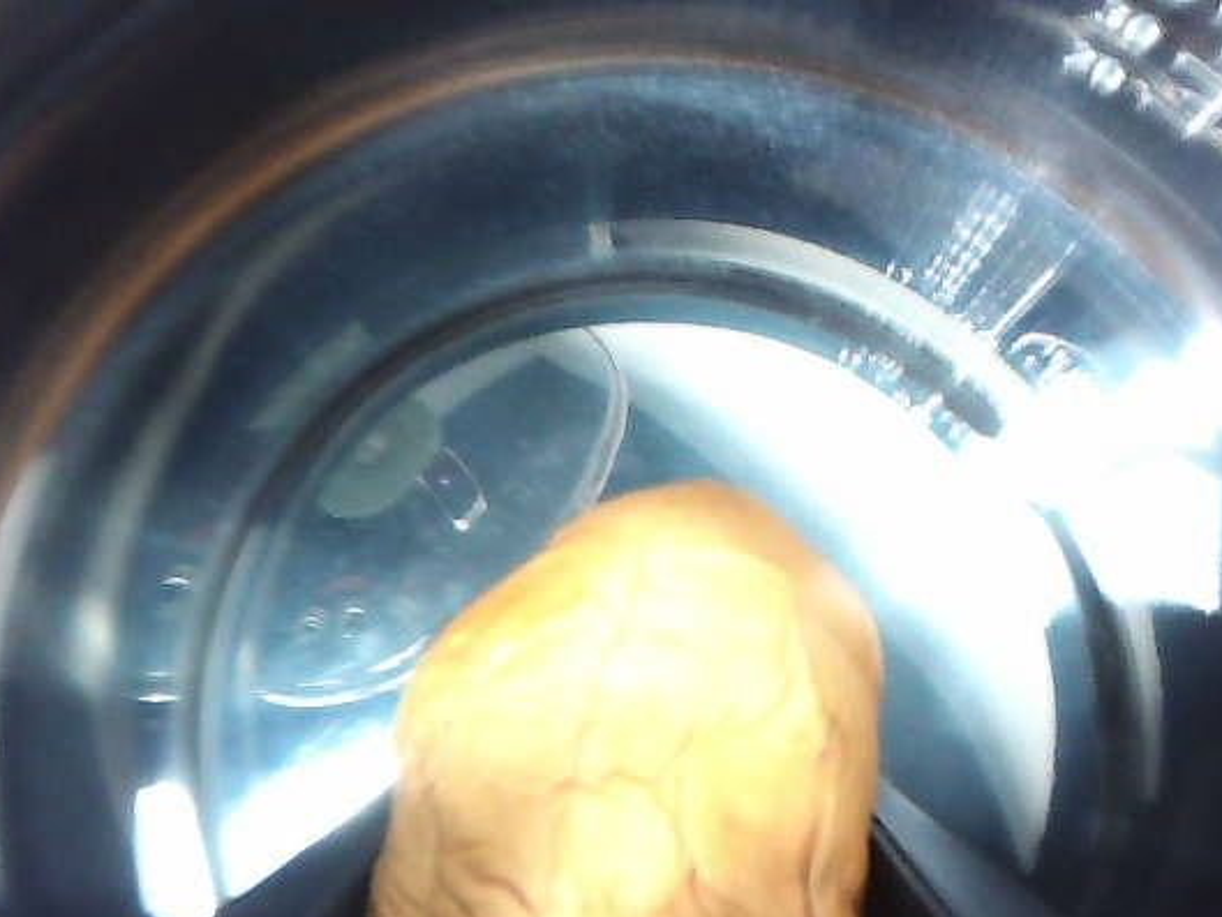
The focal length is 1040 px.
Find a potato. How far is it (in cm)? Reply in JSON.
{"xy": [624, 809], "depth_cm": 8.6}
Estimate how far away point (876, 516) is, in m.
0.150
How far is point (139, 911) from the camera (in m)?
0.146
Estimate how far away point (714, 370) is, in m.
0.155
